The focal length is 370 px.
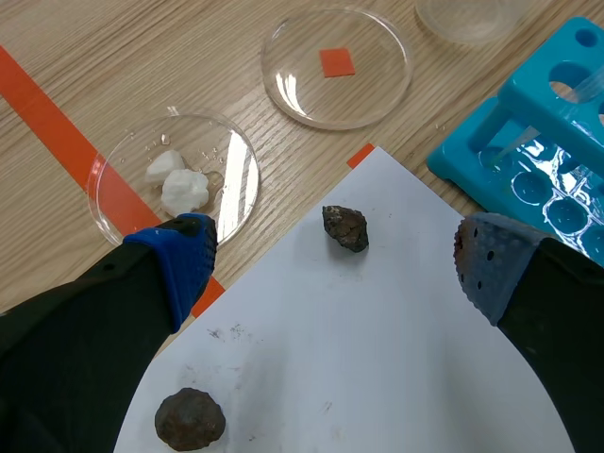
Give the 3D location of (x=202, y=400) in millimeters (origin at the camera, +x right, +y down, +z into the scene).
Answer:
(-45, 74, 163)

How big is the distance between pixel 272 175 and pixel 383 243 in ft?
0.237

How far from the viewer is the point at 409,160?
0.212 metres

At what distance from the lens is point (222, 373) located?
6.93 inches

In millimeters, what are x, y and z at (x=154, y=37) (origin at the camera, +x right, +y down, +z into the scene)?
(-99, -129, 242)

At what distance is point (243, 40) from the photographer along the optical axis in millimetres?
240

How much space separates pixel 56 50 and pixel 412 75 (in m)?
0.230

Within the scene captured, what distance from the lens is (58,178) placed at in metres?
0.209

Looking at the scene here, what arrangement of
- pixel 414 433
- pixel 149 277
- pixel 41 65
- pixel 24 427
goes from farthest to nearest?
pixel 41 65
pixel 414 433
pixel 149 277
pixel 24 427

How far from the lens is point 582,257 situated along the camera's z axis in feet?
0.265

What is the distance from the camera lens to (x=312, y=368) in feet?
0.579

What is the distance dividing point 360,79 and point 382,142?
0.150ft

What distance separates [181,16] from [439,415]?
0.283 meters

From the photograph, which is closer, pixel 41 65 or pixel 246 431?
pixel 246 431

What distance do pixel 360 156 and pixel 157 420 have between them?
0.542 feet

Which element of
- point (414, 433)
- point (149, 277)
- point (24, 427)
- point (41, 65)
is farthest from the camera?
point (41, 65)

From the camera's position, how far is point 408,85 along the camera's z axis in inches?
8.96

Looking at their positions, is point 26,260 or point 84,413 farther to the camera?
point 26,260

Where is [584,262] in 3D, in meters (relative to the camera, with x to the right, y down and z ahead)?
(0.060, 0.006, 0.079)

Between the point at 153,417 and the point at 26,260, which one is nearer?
the point at 153,417

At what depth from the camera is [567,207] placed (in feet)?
0.617

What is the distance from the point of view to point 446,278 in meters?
0.190

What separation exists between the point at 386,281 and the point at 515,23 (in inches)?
7.87
